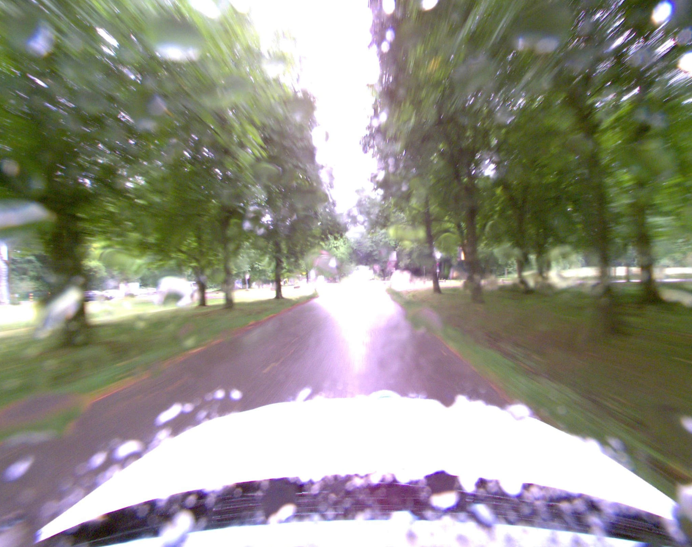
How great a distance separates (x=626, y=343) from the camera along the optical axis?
634 centimetres

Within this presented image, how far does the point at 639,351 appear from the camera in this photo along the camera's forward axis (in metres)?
5.83

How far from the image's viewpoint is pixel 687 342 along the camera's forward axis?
622cm

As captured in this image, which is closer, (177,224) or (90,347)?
(90,347)

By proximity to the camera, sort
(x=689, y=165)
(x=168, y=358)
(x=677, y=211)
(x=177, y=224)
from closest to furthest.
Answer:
(x=168, y=358) → (x=689, y=165) → (x=677, y=211) → (x=177, y=224)

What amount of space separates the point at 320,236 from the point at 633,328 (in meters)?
23.9

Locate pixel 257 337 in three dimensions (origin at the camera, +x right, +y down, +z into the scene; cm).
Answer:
(-226, 162, 869)

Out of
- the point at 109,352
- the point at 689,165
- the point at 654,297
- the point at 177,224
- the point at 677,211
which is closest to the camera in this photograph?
the point at 109,352

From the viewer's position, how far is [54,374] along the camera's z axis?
657cm

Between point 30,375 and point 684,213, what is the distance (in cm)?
2033

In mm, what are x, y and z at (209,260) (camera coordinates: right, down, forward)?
(-10862, -1011, 27159)

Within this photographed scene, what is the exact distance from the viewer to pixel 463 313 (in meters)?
14.0

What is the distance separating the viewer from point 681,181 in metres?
12.6

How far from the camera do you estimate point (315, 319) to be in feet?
38.0

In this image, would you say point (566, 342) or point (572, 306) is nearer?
point (566, 342)

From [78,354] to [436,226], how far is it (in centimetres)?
3148

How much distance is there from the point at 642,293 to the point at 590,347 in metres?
7.40

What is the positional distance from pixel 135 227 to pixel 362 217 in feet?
43.8

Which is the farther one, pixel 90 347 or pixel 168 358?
pixel 90 347

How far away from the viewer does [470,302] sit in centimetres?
1677

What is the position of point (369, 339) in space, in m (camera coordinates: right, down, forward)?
(0.56, 1.53, 7.72)

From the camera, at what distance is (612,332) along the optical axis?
7.13 meters

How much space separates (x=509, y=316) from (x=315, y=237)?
19.3m
